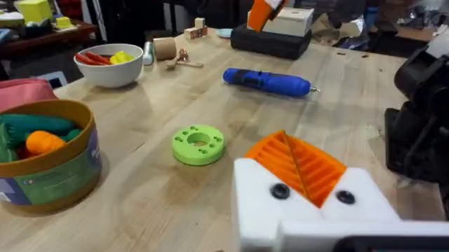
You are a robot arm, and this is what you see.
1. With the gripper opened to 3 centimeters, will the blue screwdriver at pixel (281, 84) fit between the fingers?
no
